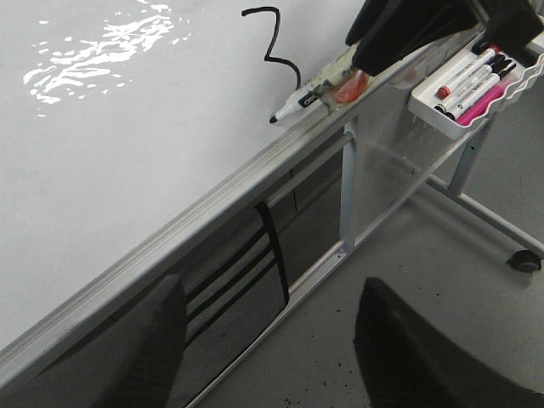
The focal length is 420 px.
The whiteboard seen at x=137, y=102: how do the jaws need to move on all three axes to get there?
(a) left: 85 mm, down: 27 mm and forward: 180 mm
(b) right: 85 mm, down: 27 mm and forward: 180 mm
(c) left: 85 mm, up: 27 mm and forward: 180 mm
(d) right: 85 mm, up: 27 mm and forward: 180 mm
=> c
